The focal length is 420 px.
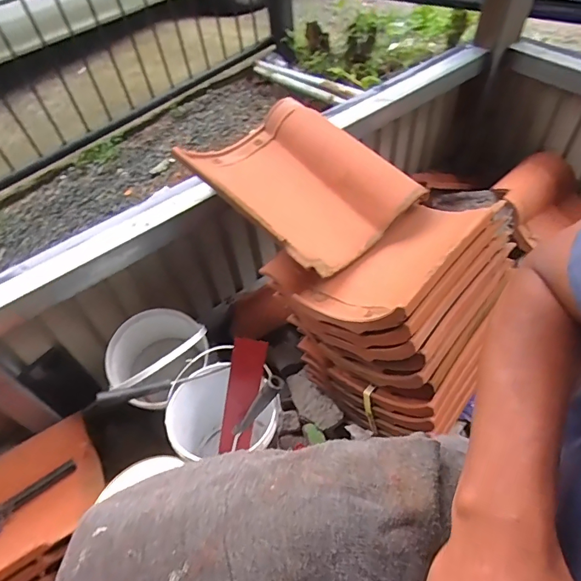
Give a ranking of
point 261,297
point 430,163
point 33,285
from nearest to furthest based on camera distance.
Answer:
point 33,285 → point 261,297 → point 430,163

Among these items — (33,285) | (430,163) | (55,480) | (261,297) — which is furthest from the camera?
(430,163)

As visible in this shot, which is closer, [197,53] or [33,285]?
[33,285]

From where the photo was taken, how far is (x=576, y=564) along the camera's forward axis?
0.297 meters

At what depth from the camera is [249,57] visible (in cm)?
226.9

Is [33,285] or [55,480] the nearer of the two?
[33,285]

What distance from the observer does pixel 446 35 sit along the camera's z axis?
2.181 metres

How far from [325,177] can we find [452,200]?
19.25 inches

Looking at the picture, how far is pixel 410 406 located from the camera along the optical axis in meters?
0.632

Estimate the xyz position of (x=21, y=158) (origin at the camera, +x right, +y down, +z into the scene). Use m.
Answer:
(-1.067, -0.522, 1.674)

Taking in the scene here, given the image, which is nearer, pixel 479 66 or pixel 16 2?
pixel 479 66

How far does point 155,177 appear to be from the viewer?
1819 millimetres

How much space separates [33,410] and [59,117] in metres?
1.418

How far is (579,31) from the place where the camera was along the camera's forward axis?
1.983m

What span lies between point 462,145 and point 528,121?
17.7cm

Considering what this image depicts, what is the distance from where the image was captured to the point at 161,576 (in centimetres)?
30.1

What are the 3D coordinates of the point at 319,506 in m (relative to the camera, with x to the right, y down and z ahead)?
(0.023, 0.170, 0.333)

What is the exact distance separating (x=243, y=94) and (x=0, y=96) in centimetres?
106.4

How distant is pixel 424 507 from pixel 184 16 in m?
2.255

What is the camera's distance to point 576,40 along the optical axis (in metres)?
2.094

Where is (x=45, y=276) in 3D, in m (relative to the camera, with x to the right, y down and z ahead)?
(-0.388, -0.022, 0.670)

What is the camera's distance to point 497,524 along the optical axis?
26.4 centimetres

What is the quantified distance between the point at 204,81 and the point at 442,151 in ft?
4.701
